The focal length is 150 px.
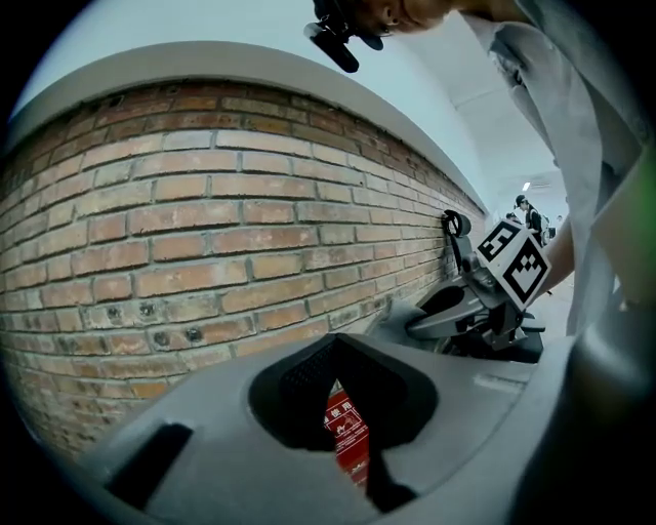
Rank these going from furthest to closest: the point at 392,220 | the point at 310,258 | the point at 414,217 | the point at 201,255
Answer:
the point at 414,217 > the point at 392,220 > the point at 310,258 > the point at 201,255

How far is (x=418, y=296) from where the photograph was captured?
2.167 ft

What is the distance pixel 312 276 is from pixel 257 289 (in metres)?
0.13

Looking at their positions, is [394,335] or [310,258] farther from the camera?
[310,258]

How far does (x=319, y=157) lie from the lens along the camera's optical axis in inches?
14.86

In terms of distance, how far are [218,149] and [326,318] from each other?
483 millimetres

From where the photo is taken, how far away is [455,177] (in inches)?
33.49

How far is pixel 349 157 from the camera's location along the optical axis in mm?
430

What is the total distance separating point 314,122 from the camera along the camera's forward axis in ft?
1.19

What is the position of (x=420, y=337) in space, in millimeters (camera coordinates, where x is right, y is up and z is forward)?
(124, -105, 180)

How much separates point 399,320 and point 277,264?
26.2 cm

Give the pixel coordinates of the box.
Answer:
(349, 431)

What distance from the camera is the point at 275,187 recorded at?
1.053ft

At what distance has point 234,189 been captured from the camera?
275mm

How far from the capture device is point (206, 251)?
0.25m

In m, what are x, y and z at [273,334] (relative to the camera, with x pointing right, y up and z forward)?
(-0.130, -0.170, 0.323)

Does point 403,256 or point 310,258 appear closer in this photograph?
point 310,258

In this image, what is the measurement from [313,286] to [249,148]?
1.192ft
